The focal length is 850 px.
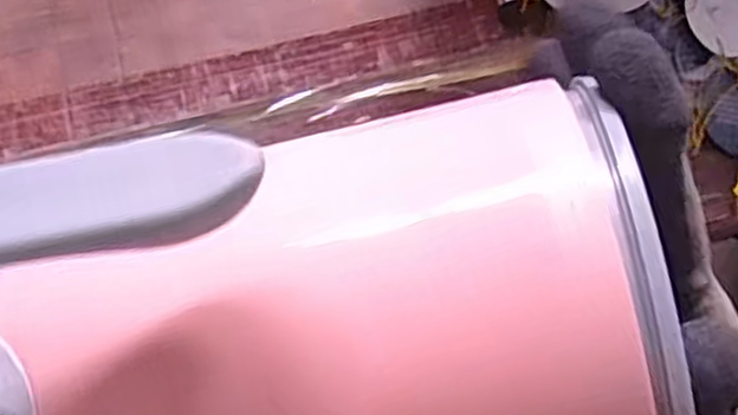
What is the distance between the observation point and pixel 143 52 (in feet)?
1.611

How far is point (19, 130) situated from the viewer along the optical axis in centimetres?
47.2

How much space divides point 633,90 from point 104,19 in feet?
1.195

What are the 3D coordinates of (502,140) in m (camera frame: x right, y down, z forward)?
(0.035, -0.018, 0.221)

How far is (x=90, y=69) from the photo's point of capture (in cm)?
48.6

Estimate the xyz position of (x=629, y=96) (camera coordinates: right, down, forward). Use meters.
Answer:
(0.068, -0.029, 0.220)

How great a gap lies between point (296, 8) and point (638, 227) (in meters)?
0.342

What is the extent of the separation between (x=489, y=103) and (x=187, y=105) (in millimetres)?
287

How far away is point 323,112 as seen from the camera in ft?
1.593

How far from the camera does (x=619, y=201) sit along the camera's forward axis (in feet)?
0.668

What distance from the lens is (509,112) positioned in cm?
22.5

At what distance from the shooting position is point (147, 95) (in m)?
0.483

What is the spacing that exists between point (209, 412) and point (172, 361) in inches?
0.60

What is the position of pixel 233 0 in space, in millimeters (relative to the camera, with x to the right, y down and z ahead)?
(-81, -125, 503)

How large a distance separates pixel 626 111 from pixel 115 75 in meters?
0.343

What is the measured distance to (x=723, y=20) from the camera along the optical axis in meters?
0.491

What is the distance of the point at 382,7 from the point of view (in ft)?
1.659
